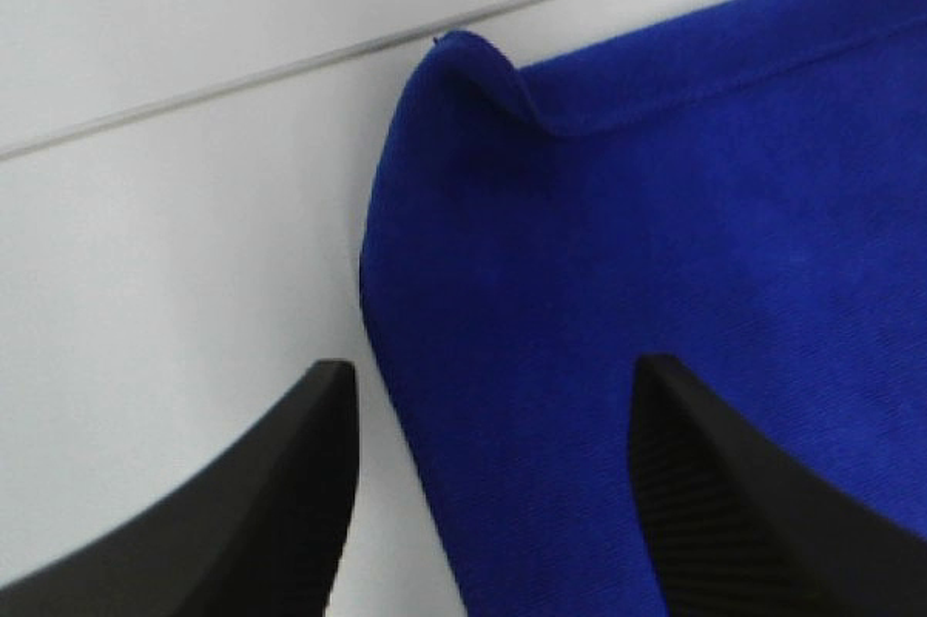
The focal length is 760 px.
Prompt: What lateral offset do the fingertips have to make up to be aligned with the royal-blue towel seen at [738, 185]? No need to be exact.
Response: Right: 8 cm

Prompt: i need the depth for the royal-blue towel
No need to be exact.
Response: Roughly 24 cm

